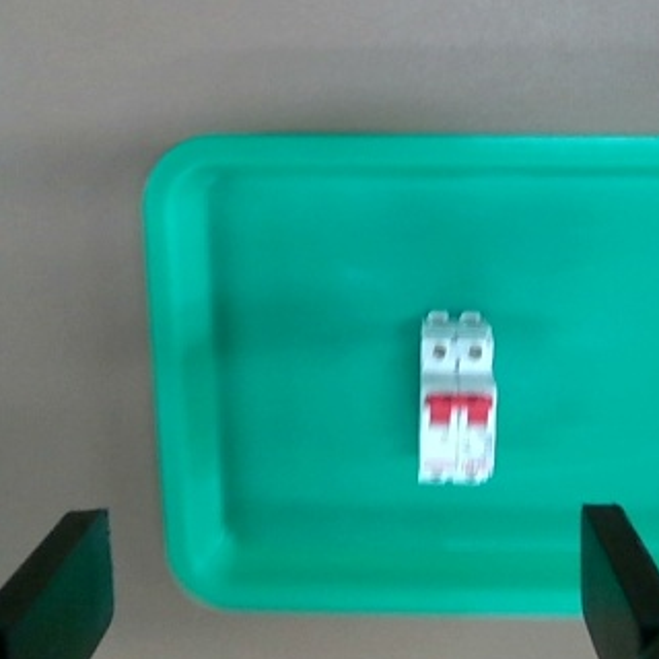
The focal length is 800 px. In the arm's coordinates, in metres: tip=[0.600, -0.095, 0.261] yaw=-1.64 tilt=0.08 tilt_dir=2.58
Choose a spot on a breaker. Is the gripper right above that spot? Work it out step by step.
Breaker: at (458, 394)
Spot straight below the gripper: (392, 247)
Gap right in the picture ≈ 0.033 m
Gap up in the picture ≈ -0.057 m
Picture right, in the arm's axes = (cos(yaw), sin(yaw)) = (cos(-1.64), sin(-1.64)) = (-0.069, -0.998)
Picture up, in the arm's axes = (-sin(yaw), cos(yaw)) = (0.998, -0.069)
Move = gap right × picture right + gap up × picture up = 0.033 × (-0.069, -0.998) + (-0.057) × (0.998, -0.069) = (-0.059, -0.029) m
New position = tip + move = (0.600, -0.095) + (-0.059, -0.029) = (0.541, -0.124) m
Distance to move = √((-0.059)² + (-0.029)²) = 0.066 m
Lined up (within 0.02 m)? 0.066 ≥ 0.02, so no
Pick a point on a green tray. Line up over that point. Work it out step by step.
Green tray: at (211, 353)
Spot straight below the gripper: (392, 247)
Gap right in the picture ≈ -0.100 m
Gap up in the picture ≈ -0.059 m
Picture right, in the arm's axes = (cos(yaw), sin(yaw)) = (cos(-1.64), sin(-1.64)) = (-0.069, -0.998)
Picture up, in the arm's axes = (-sin(yaw), cos(yaw)) = (0.998, -0.069)
Move = gap right × picture right + gap up × picture up = -0.100 × (-0.069, -0.998) + (-0.059) × (0.998, -0.069) = (-0.052, 0.104) m
New position = tip + move = (0.600, -0.095) + (-0.052, 0.104) = (0.548, 0.009) m
Distance to move = √((-0.052)² + 0.104²) = 0.116 m
Lined up already (within 0.02 m)? 0.116 ≥ 0.02, so no
